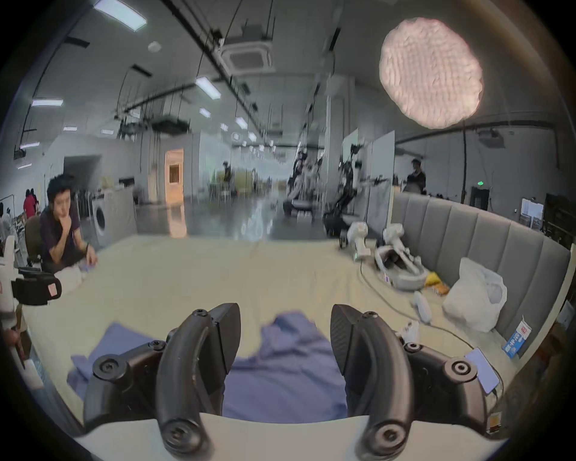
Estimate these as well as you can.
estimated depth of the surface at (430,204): 665 millimetres
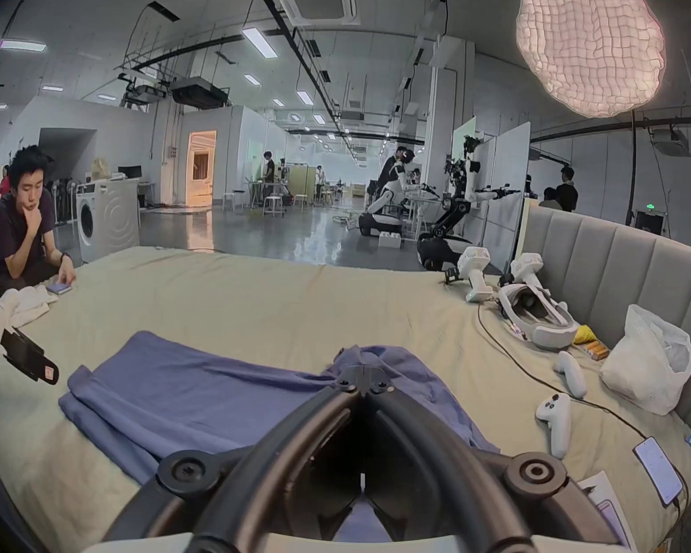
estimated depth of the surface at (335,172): 6640 millimetres
